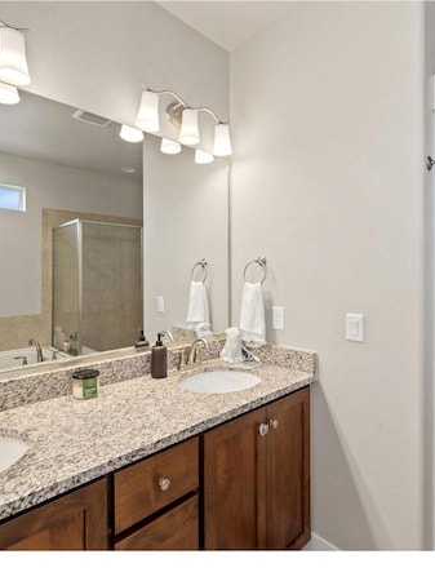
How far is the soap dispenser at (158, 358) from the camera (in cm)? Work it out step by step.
Endpoints: (158, 333), (159, 378)
Real size ≈ 21.0 cm
Size in pixels = sqrt((159 - 158)^2 + (378 - 333)^2) = 45 px
Focal length ≈ 340 px
Distance from the camera = focal length * real size / size in pixels = 340 * 21.0 / 45 = 158.7 cm
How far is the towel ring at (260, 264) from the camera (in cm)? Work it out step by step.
Endpoints: (260, 255), (260, 284)
Real size ≈ 15.3 cm
Size in pixels = 284 - 255 = 29 px
Distance from the camera = focal length * real size / size in pixels = 340 * 15.3 / 29 = 179.4 cm
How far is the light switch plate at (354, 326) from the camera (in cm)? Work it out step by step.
Endpoints: (354, 313), (354, 342)
Real size ≈ 12.7 cm
Size in pixels = 342 - 313 = 29 px
Distance from the camera = focal length * real size / size in pixels = 340 * 12.7 / 29 = 148.9 cm
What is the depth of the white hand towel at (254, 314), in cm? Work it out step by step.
Endpoints: (251, 283), (252, 346)
Real size ≈ 33.5 cm
Size in pixels = sqrt((252 - 251)^2 + (346 - 283)^2) = 63 px
Distance from the camera = focal length * real size / size in pixels = 340 * 33.5 / 63 = 180.8 cm
